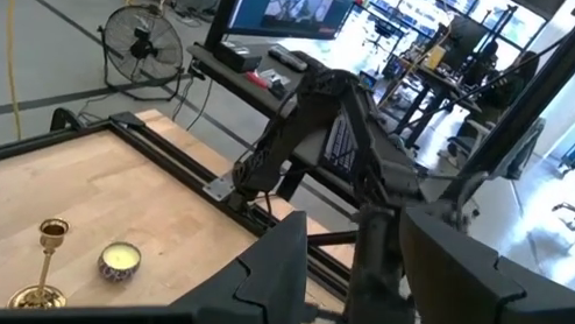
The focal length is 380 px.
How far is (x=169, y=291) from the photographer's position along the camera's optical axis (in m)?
0.657

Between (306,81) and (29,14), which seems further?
(29,14)

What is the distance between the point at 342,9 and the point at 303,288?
5.225 feet

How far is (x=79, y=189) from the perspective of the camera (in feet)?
2.453

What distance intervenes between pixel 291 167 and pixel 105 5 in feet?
11.554

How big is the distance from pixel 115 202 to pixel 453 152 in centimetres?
344.9

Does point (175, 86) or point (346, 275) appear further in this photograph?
point (175, 86)

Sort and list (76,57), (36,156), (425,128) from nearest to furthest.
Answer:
(36,156) → (76,57) → (425,128)

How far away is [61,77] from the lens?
2.529 meters

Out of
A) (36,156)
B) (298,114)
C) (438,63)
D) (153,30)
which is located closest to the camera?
(298,114)

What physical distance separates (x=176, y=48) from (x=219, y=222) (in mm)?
2124

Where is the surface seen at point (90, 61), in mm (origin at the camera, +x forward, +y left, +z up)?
(2846, 1437, 738)

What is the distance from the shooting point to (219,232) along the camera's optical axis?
32.26 inches

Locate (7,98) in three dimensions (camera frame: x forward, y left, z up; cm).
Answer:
(214.9, 151.9, 34.7)

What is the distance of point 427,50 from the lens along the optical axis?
3287mm

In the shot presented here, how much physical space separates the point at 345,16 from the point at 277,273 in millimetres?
1666

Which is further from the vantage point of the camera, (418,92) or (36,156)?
(418,92)

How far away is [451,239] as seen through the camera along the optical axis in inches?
3.20

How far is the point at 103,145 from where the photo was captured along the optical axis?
2.875 ft

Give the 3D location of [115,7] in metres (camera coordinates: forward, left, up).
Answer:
(3.802, 1.684, 1.522)

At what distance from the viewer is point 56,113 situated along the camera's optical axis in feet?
2.833

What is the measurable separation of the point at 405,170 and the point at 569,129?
5.817 m

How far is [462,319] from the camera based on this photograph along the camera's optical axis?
0.068 metres
